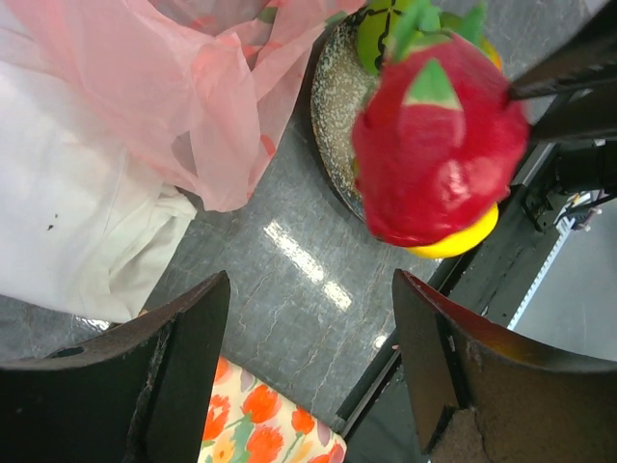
1. To slide the pink dragon fruit at (440,145) to the nearest side edge of the photo, which way should it move, left or right?
right
2. From the wrist camera's view, on which side of the gripper, left or right, could another object sit without sharing the pink dragon fruit at (440,145)'s side?
left
3. Would turning the camera to the right make the white cloth at (77,240) drift toward the edge of the frame?
yes
